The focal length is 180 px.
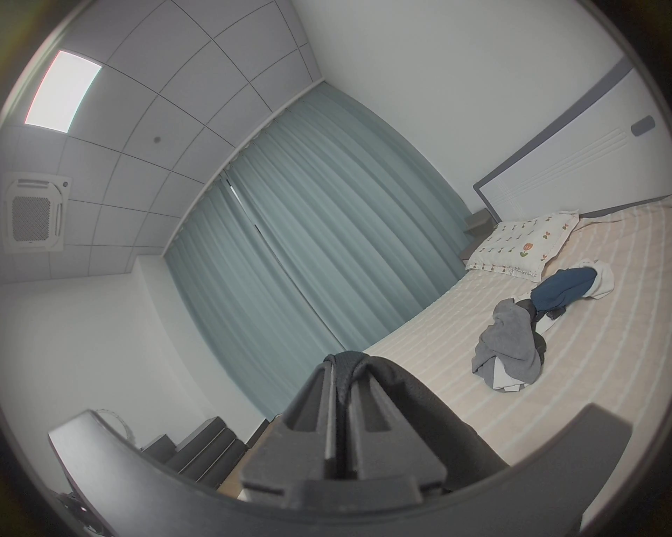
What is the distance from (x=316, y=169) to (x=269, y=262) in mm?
1034

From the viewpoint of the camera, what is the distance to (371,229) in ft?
5.074

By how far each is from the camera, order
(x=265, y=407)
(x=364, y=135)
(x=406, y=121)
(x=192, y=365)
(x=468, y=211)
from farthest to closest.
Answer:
(x=265, y=407)
(x=192, y=365)
(x=364, y=135)
(x=468, y=211)
(x=406, y=121)

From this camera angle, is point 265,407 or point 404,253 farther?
point 265,407

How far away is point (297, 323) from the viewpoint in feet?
5.637

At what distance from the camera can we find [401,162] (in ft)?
4.828

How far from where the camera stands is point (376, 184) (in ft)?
5.002

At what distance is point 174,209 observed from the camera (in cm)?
179.1

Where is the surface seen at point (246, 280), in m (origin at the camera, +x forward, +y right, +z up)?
(1.830, -0.956, -0.123)

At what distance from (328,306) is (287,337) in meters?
0.557

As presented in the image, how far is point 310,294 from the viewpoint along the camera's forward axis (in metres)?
1.679

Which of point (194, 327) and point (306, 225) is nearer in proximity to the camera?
point (306, 225)

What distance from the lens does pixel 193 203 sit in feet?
6.383

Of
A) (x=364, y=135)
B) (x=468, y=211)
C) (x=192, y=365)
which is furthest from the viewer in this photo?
(x=192, y=365)

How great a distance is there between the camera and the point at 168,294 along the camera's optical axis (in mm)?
1950

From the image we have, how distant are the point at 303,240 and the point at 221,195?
1.268 m

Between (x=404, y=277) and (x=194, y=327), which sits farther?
(x=194, y=327)

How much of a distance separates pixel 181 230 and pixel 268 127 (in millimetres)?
1836

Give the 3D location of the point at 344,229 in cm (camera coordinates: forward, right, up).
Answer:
(159.5, 8.4, 35.3)

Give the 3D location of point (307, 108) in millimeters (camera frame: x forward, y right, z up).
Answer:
(1629, -319, 1821)

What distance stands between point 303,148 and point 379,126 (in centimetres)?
79.9

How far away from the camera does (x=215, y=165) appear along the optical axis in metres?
1.757

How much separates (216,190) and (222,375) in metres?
2.383
